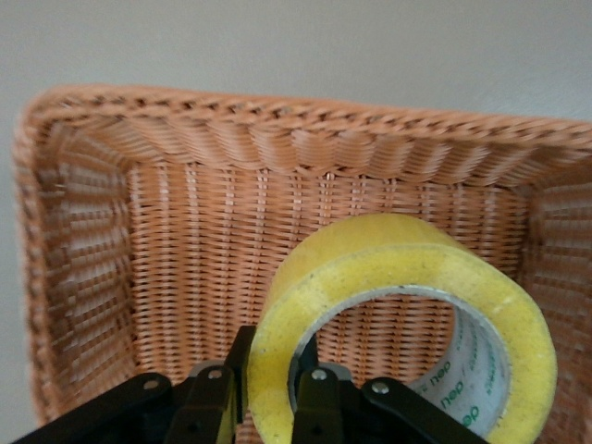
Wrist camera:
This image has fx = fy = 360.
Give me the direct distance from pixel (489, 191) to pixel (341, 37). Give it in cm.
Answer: 14.2 centimetres
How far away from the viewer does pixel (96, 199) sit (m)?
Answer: 0.232 metres
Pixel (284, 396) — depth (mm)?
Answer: 131 millimetres
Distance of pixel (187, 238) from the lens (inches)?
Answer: 10.1 inches
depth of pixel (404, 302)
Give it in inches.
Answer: 10.2 inches
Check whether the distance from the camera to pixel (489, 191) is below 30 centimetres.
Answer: Yes
